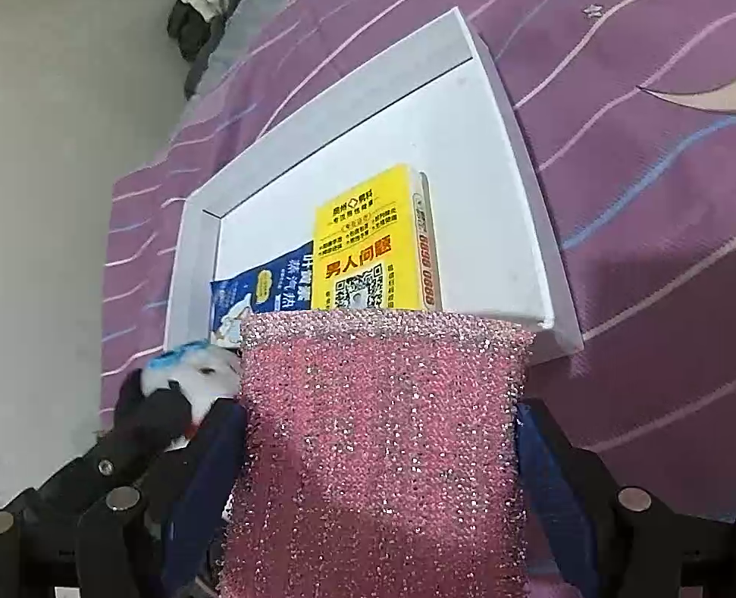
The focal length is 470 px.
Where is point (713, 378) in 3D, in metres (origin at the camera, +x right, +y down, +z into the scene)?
(0.111, 0.027, 0.119)

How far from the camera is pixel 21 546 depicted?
0.058 meters

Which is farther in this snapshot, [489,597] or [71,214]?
[71,214]

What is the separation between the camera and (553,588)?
0.134 meters

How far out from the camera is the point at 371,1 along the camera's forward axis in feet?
0.950

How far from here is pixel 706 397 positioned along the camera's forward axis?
0.118 m

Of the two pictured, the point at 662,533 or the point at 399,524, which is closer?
the point at 662,533

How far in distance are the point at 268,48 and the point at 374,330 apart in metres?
0.340

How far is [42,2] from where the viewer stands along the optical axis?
1.756 ft

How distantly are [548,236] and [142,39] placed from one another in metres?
0.875

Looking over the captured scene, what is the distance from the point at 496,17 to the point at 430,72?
0.180ft

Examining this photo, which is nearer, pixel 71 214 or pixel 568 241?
pixel 568 241

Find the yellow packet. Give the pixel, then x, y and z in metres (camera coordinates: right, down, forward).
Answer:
[368, 245], at (0.000, -0.027, 0.235)

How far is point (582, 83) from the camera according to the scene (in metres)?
0.187

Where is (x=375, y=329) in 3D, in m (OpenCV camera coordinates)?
(0.002, 0.008, 0.120)

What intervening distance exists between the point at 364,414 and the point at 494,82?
0.175m

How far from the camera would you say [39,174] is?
520 millimetres

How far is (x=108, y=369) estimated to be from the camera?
39.5cm
